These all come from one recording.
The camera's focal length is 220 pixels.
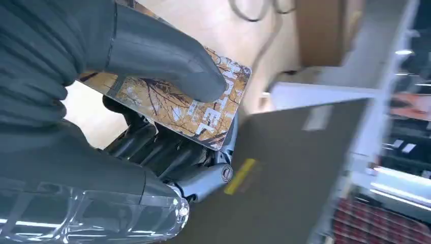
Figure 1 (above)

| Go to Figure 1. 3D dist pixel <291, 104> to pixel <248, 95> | 11 centimeters. |
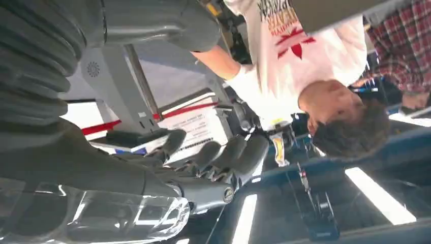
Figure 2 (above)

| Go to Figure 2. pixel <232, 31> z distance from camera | 220 centimeters. |
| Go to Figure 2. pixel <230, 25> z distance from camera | 221 centimeters. |
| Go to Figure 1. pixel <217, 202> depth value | 32 centimeters. |
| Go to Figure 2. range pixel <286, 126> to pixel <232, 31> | 108 centimeters. |
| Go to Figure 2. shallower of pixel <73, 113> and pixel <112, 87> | Pixel <112, 87>. |
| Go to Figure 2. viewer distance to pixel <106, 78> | 120 centimeters. |
